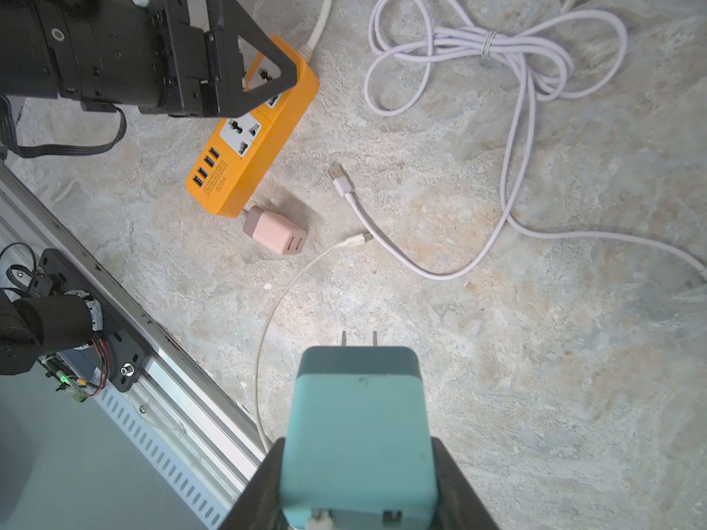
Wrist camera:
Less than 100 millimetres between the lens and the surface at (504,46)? Nope.
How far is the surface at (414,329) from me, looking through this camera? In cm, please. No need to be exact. Roughly 28 centimetres.
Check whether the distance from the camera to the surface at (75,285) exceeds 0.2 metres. Yep.
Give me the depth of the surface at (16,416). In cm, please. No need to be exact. 43 centimetres or so.
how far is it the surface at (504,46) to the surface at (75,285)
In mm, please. About 531 millimetres apart.
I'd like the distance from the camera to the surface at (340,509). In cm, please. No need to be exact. Approximately 7 centimetres.
